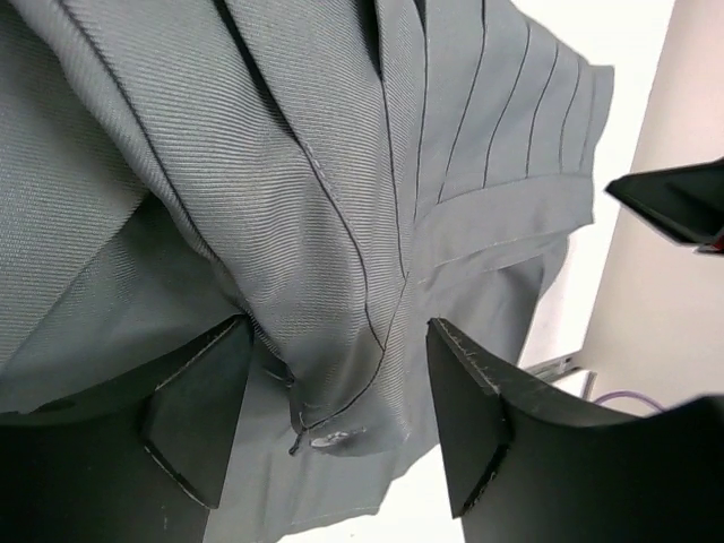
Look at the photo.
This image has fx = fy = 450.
pixel (166, 128) camera distance ... 9 centimeters.
pixel (319, 268) camera distance ... 12 centimeters.
pixel (141, 350) camera distance ... 14 centimeters.
pixel (522, 387) camera distance ... 8 centimeters.
pixel (225, 501) camera distance ... 20 centimeters.
pixel (621, 244) camera distance ... 74 centimeters.
